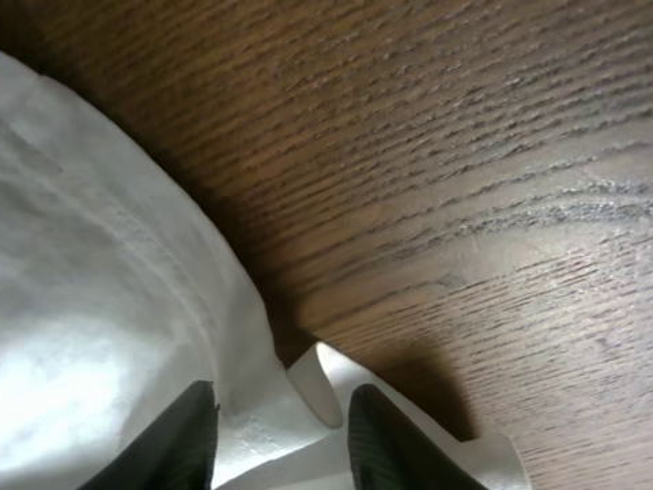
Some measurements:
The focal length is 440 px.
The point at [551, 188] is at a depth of 3.9 in.
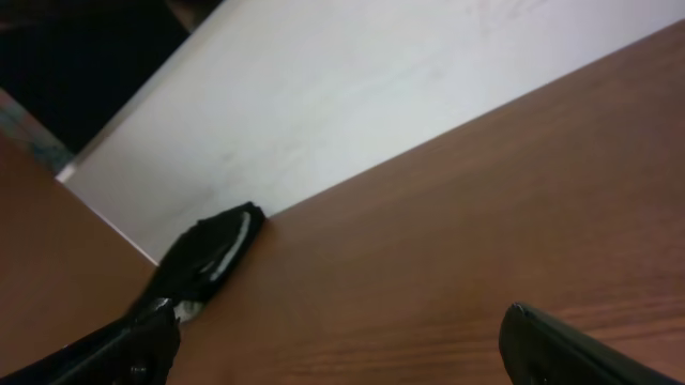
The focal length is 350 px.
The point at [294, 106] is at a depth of 25.3 in.
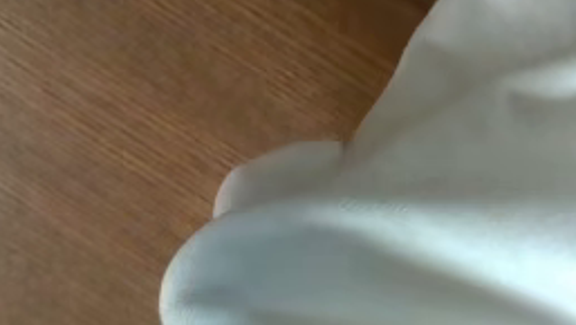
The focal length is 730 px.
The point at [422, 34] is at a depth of 7.5 in.
